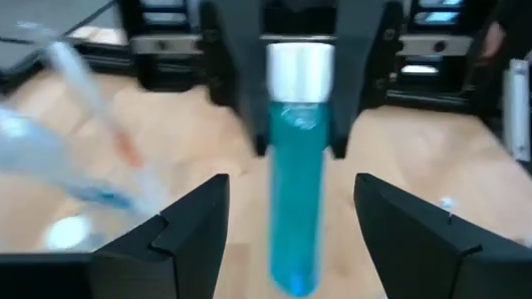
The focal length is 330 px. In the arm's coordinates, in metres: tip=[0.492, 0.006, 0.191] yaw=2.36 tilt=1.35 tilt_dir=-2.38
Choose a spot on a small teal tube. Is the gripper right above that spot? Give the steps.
Small teal tube: at (295, 194)
Going straight down, the gripper lands at: (290, 184)
Gap right in the picture: about 0.002 m
Gap up in the picture: about -0.001 m
Picture right, in the arm's axes = (cos(yaw), sin(yaw)) = (cos(2.36), sin(2.36)) = (-0.710, 0.704)
Picture up, in the arm's axes = (-sin(yaw), cos(yaw)) = (-0.704, -0.710)
Move = gap right * picture right + gap up * picture up = 0.002 * (-0.710, 0.704) + (-0.001) * (-0.704, -0.710) = (-0.001, 0.002) m
Goal = tip + move = (0.492, 0.006) + (-0.001, 0.002) = (0.491, 0.008) m
Length of the move = sqrt((-0.001)^2 + 0.002^2) = 0.002 m
Lined up (within 0.02 m)? 0.002 < 0.02, so yes
